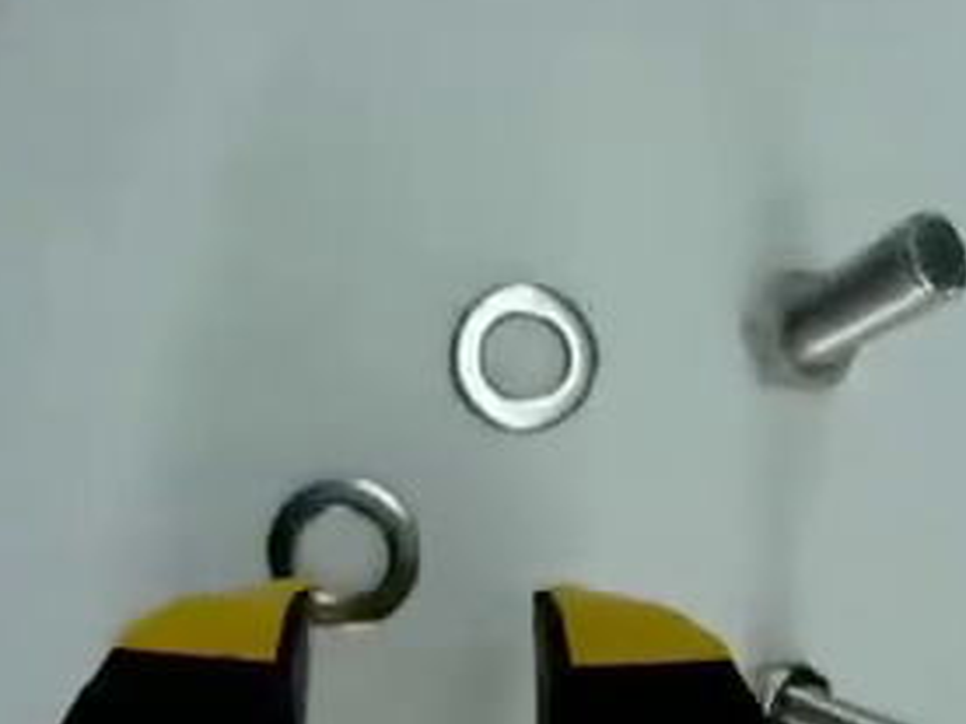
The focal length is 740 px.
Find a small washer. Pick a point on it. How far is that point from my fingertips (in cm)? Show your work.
Where the fingertips would meet: at (412, 608), depth ≈ 12.5 cm
Small washer: at (516, 414), depth ≈ 16.9 cm
Forward = object depth − fingertip depth = 16.9 − 12.5 = 4.4 cm
Right of the fingertips ≈ 2.5 cm
Down from the fingertips ≈ -2.8 cm
Distance = √(forward² + right² + down²) = √(4.4² + 2.5² + (-2.8)²) = 5.8 cm
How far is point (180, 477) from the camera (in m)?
0.167
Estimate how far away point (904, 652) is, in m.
0.143
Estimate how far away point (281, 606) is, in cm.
9.5
